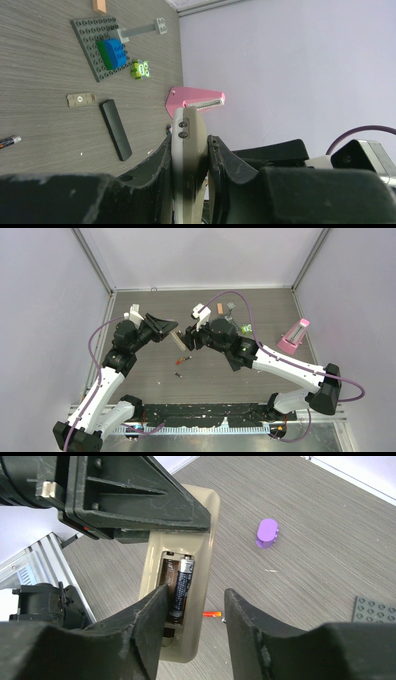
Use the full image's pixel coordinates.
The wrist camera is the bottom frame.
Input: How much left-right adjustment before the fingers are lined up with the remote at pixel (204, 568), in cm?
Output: 0.7 cm to the right
